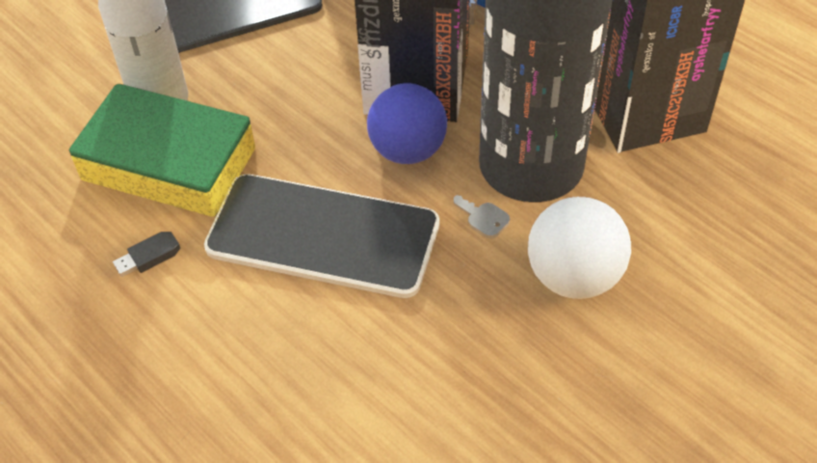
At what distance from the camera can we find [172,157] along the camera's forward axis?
2.445ft

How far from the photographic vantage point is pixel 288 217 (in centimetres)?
74.3

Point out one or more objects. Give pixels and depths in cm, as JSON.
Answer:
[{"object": "key", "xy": [484, 217], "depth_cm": 74.5}, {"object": "ball", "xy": [407, 123], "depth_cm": 73.7}]

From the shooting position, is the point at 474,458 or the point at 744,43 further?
the point at 744,43

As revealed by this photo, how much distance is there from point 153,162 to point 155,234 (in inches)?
1.98

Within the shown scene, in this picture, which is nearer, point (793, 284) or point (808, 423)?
point (808, 423)

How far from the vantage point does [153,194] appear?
756 millimetres

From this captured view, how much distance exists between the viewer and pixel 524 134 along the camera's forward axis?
70.3 cm

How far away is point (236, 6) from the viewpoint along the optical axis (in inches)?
34.44

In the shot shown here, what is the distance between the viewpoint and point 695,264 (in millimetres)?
721

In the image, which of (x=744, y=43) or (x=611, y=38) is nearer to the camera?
(x=611, y=38)

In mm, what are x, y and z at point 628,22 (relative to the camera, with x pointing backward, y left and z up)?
(-705, -143, 136)

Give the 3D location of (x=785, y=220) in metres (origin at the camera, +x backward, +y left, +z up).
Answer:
(-0.742, -0.259, 0.008)

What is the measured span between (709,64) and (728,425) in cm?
24.4

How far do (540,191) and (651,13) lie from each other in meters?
0.14

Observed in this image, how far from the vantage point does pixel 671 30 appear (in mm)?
695

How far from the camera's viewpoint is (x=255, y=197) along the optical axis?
2.474 ft

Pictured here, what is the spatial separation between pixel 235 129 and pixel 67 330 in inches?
7.00
